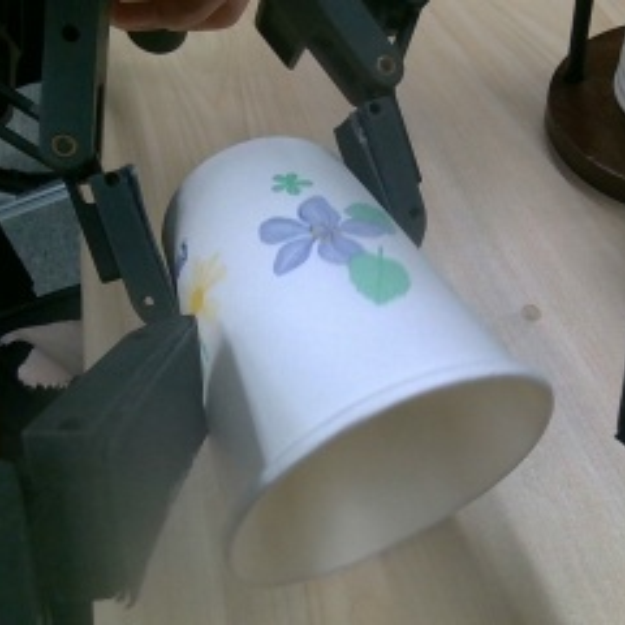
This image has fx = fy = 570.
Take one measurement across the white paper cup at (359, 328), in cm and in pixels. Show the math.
Physical size ≈ 9.2 cm
Edges: (324, 149), (401, 537)
Apparent size = √((401 − 324)² + (537 − 149)²) = 396 px
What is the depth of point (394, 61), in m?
0.135
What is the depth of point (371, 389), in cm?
7.9
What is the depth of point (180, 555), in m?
0.160
